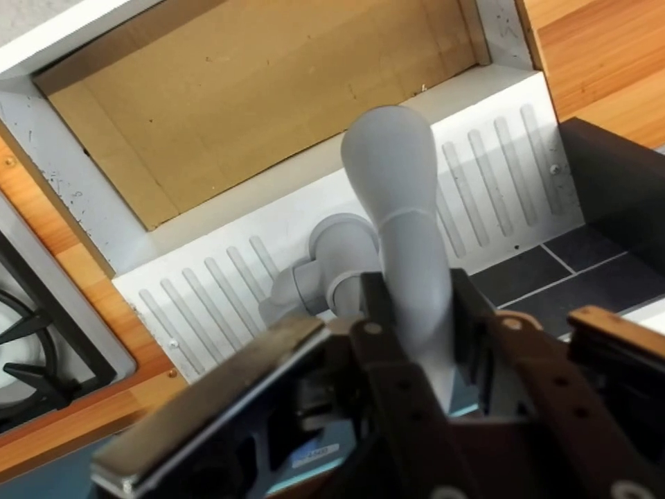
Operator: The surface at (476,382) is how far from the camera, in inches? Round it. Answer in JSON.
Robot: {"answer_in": 5}
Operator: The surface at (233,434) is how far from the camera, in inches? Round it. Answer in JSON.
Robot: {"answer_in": 4}
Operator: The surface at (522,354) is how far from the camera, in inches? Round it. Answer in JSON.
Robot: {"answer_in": 4}
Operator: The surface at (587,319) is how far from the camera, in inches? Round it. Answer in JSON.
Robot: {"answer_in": 5}
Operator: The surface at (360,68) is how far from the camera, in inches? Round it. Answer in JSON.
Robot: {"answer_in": 16}
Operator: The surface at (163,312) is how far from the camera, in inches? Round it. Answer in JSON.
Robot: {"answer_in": 15}
